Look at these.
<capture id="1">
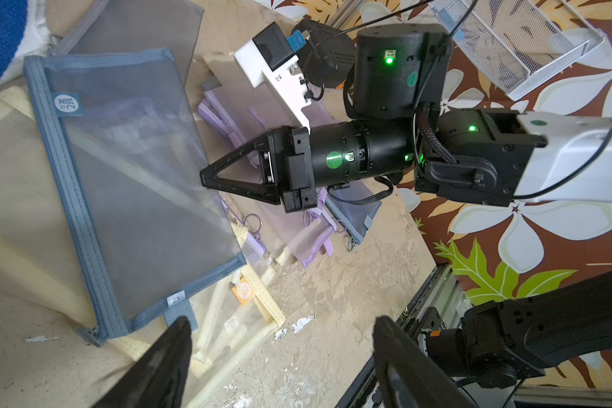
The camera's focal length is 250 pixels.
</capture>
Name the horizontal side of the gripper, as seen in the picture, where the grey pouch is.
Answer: left
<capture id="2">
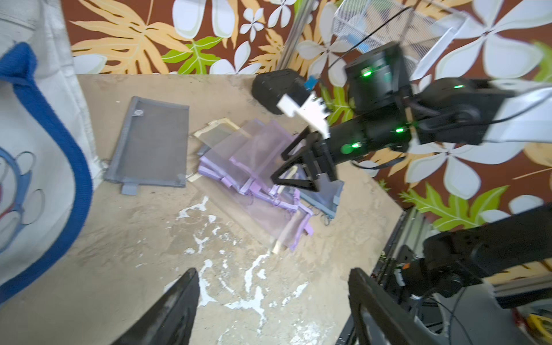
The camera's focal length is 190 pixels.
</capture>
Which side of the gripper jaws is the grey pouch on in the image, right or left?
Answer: left
